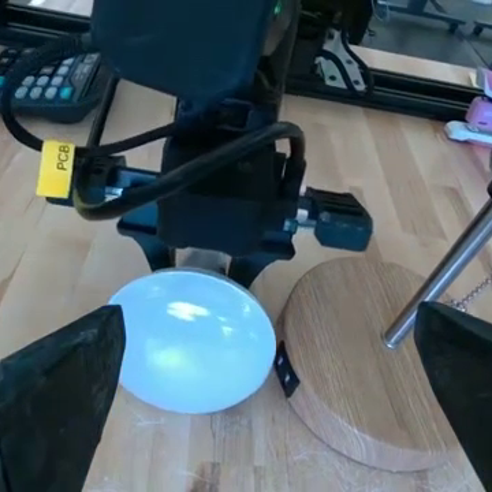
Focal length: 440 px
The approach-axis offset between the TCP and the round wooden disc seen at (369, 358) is 121 mm.
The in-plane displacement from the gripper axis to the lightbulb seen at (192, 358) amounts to 30 mm left and 73 mm down.
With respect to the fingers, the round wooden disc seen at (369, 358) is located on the right.
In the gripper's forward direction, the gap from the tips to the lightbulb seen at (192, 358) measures 87 mm.
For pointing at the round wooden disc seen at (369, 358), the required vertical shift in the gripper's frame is down.
